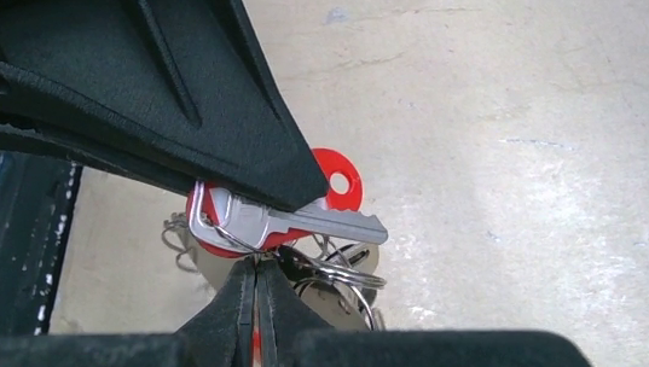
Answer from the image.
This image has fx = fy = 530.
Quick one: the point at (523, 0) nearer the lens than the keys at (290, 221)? No
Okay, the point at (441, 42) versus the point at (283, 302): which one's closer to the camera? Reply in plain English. That's the point at (283, 302).
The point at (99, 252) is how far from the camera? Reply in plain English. 29.6 cm from the camera.
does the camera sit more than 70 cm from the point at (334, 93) No
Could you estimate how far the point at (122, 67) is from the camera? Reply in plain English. Roughly 11.9 cm.
